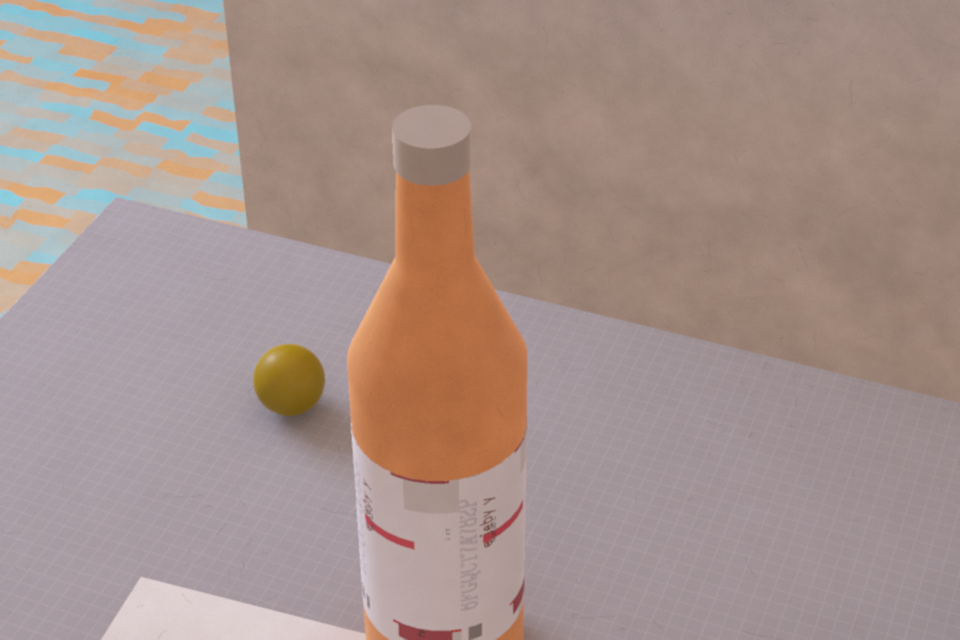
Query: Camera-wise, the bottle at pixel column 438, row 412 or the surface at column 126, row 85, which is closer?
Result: In this photo, of the bottle at pixel column 438, row 412 and the surface at column 126, row 85, the one closer to the camera is the bottle at pixel column 438, row 412.
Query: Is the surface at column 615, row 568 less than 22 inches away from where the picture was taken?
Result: no
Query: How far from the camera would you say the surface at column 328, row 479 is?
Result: The camera is separated from the surface at column 328, row 479 by 38.4 inches.
